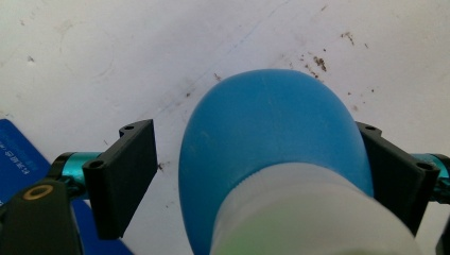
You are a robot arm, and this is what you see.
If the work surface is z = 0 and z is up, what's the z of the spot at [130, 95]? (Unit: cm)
approx. 0.0 cm
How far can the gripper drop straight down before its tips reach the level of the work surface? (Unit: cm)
approx. 10.6 cm
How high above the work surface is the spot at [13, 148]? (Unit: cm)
approx. 2.1 cm
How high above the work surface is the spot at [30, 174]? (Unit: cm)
approx. 2.6 cm
